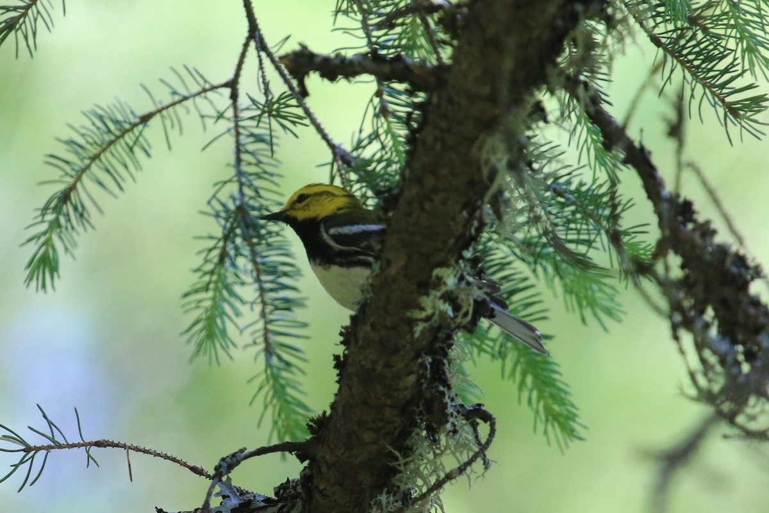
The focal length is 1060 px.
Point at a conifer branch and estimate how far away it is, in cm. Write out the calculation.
Position in the image: (108, 159)
Edge pixels: (25, 284), (188, 68)
Span in pixels = sqrt((188 - 25)^2 + (284 - 68)^2) = 271 px
Actual span ≈ 9.8 cm
Depth = focal length * actual span / span in pixels = 1060 * 9.8 / 271 = 38.3 cm
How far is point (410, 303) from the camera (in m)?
0.292
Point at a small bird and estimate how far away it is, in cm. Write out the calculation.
Position in the image: (357, 249)
Edge pixels: (281, 209), (546, 352)
Span in pixels = sqrt((546 - 281)^2 + (352 - 209)^2) = 301 px
Actual span ≈ 12.9 cm
Depth = focal length * actual span / span in pixels = 1060 * 12.9 / 301 = 45.4 cm
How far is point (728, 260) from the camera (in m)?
0.256
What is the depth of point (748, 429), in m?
0.248
